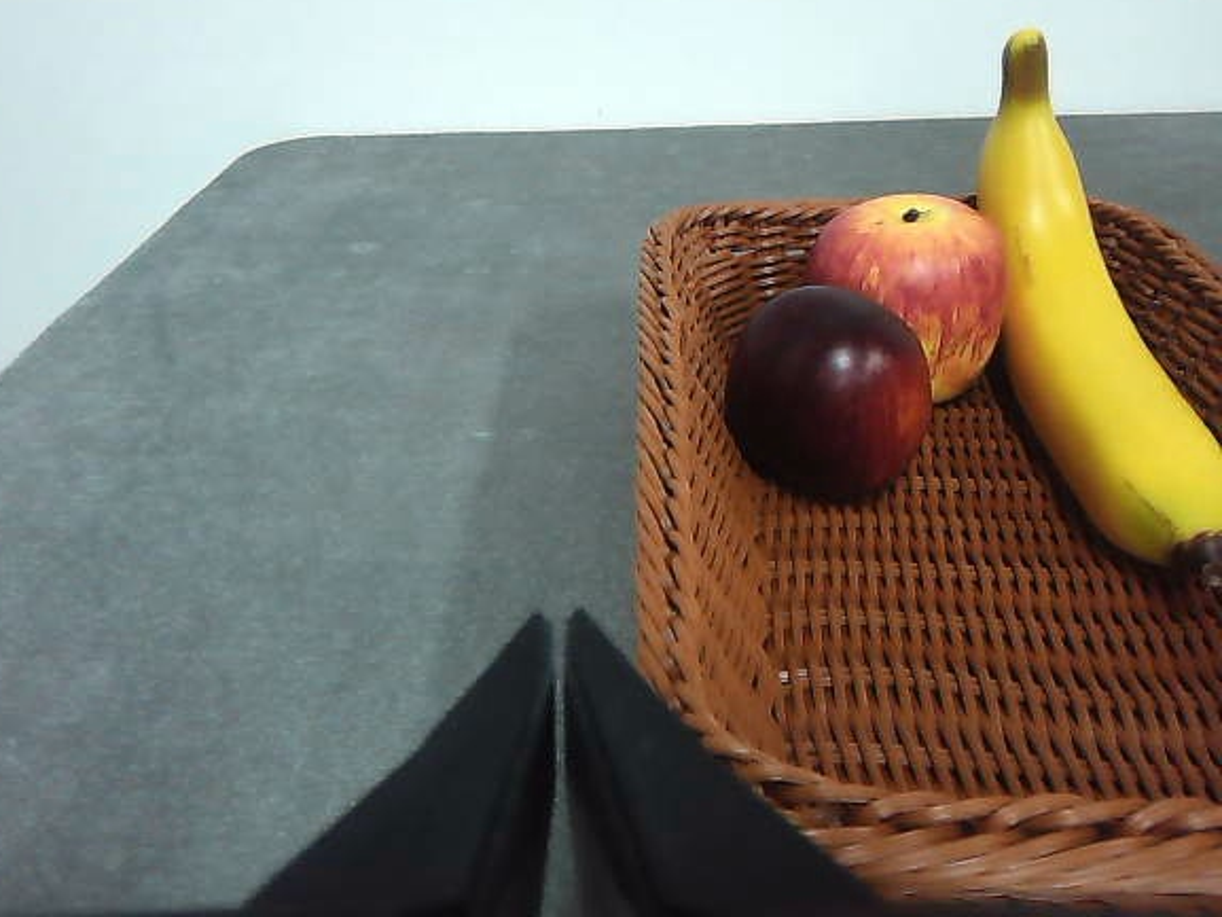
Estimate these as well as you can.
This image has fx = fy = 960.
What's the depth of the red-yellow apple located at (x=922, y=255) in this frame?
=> 32.0 centimetres.
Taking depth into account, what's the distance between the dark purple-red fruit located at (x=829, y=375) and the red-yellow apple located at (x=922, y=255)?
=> 6.7 centimetres.
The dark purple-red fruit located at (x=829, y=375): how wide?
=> 6.2 centimetres.
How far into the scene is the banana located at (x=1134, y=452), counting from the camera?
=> 27.4 centimetres.
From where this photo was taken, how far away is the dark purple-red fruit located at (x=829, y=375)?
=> 28.6 centimetres.
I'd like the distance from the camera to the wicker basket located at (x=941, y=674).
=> 25.4 centimetres.
